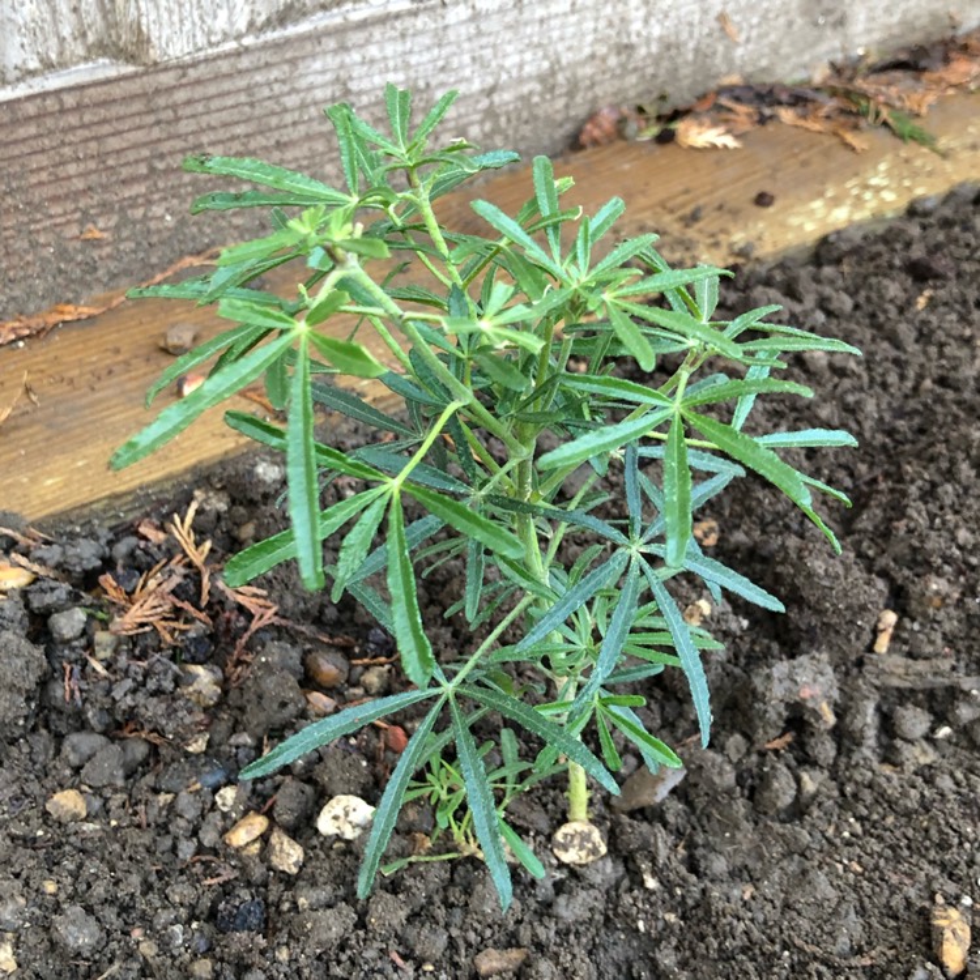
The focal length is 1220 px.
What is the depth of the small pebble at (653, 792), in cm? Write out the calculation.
Edge pixels: (613, 806), (686, 770)
Physical size: about 2.7 cm
Apparent size = sqrt((686 - 613)^2 + (806 - 770)^2) = 81 px
Distance = focal length * physical size / apparent size = 1220 * 2.7 / 81 = 40.7 cm
